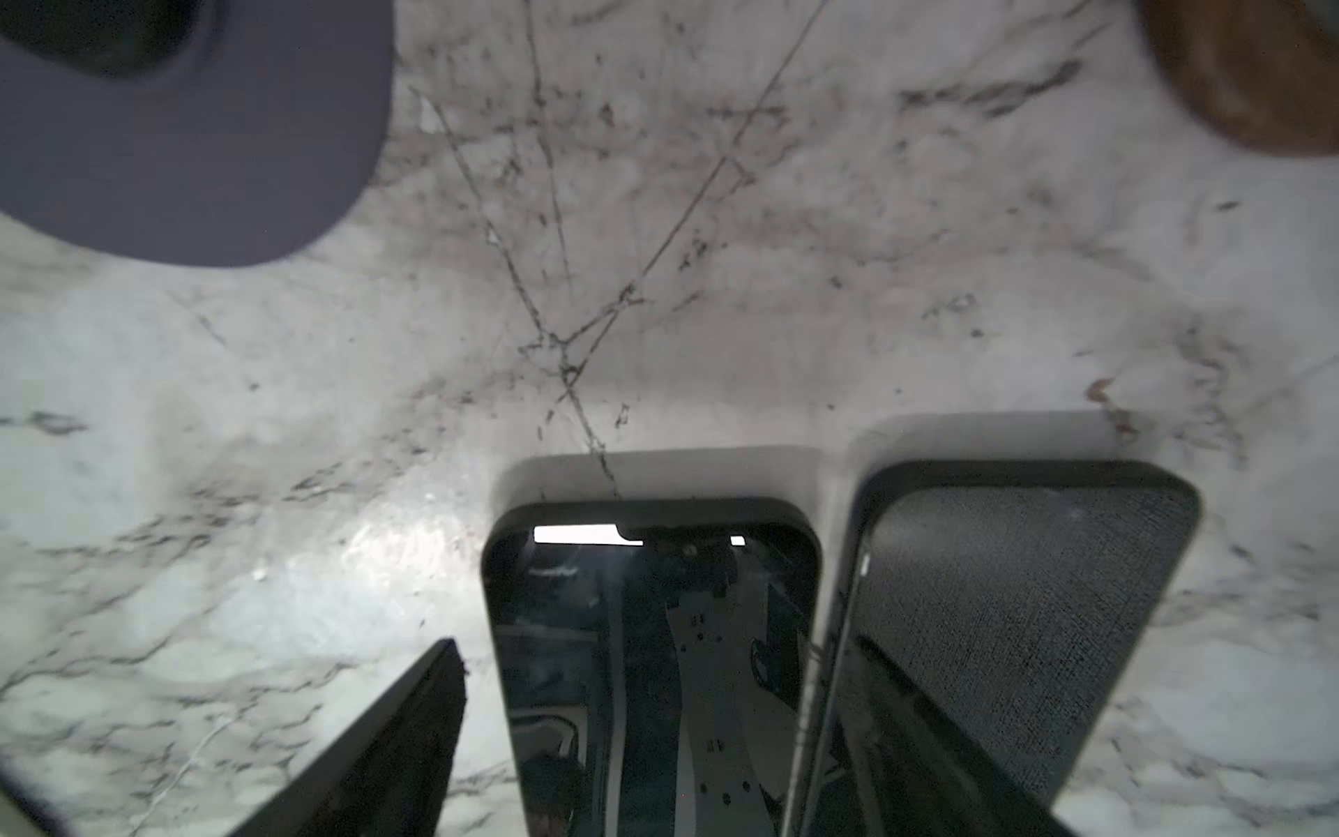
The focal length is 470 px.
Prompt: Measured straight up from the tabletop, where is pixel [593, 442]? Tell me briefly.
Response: Its height is 0.0 cm.

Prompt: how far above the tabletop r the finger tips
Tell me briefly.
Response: I'd estimate 1.8 cm.

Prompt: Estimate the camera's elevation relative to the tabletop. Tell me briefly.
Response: It's 8.8 cm up.

